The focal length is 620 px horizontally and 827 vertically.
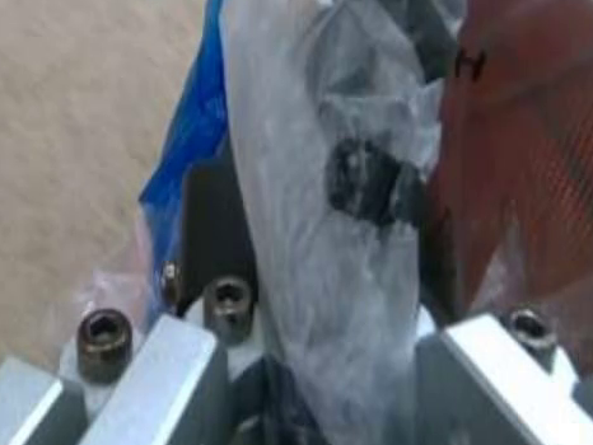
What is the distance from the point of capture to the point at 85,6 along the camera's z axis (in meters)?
0.50

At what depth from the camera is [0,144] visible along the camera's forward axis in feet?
1.42

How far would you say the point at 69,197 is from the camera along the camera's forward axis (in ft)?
1.47

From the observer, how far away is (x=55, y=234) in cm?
43.6

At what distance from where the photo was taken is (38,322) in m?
0.41

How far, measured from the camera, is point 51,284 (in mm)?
424

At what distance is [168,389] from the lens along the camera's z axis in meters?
0.08

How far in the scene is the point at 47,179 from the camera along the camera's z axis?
0.44 metres

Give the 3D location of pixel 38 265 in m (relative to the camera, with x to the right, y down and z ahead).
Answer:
(-0.182, 0.023, 0.423)

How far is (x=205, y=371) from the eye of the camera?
8.2 cm
